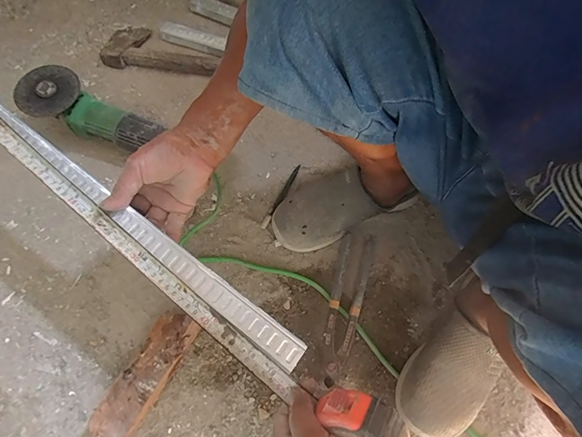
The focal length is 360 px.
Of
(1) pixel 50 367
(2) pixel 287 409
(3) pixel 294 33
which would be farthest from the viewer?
(1) pixel 50 367

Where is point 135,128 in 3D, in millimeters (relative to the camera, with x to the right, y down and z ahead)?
(-248, -144, 571)

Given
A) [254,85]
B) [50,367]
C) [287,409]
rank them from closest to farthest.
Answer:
[254,85] < [287,409] < [50,367]

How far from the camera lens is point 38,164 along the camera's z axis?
0.406m

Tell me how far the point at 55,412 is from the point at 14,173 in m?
0.394

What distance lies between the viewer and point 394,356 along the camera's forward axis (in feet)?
1.638

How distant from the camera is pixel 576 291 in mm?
200

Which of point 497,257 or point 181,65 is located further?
point 181,65

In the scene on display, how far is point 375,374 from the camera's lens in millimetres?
489

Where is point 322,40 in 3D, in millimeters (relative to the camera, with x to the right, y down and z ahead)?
(22, -124, 249)

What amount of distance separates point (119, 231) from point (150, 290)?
0.157m

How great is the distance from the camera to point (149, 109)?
2.180 feet

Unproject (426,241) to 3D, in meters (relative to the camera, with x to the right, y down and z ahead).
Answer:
(0.217, 0.036, 0.573)

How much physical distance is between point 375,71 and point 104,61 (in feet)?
2.082

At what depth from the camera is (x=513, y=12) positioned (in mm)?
192

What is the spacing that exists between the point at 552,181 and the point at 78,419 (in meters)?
0.546

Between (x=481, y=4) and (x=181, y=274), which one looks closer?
(x=481, y=4)

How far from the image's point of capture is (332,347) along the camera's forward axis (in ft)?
1.594

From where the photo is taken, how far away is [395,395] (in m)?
0.469

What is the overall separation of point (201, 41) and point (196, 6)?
103 millimetres

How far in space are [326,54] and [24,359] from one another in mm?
526

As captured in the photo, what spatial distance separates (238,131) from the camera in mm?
416

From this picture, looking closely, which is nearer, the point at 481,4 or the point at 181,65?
the point at 481,4
